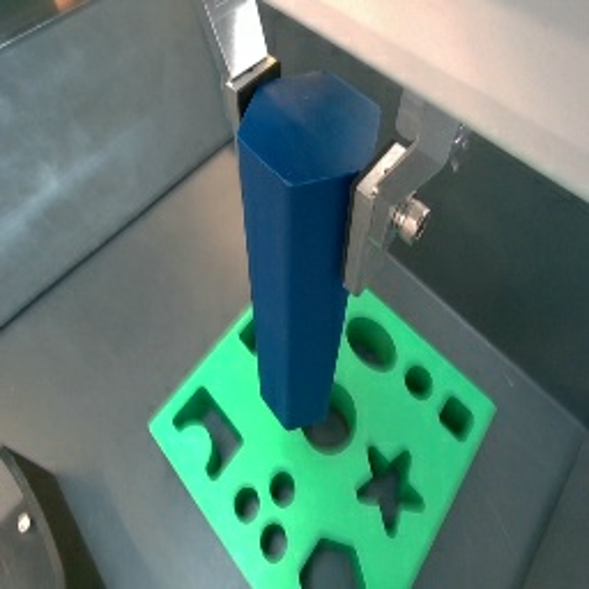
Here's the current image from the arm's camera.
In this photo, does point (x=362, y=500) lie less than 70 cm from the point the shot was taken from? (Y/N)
Y
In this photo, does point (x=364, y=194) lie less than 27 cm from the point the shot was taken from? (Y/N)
Y
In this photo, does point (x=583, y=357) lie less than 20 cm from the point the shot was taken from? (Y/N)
N
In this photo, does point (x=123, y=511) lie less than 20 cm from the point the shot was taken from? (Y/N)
N
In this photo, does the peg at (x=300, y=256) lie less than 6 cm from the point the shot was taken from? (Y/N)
N
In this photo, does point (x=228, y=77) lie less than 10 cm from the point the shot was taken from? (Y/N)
N
